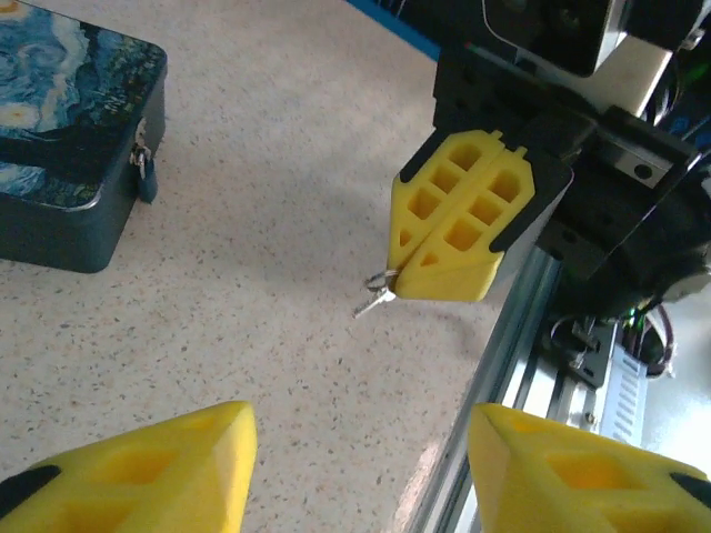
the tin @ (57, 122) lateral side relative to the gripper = Left.
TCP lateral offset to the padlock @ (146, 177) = 16.4 cm left.
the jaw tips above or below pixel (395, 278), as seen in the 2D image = Below.
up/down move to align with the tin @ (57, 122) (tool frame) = 3.1 cm up.
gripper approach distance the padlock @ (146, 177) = 25.0 cm.
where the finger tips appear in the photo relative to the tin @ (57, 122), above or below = Below.
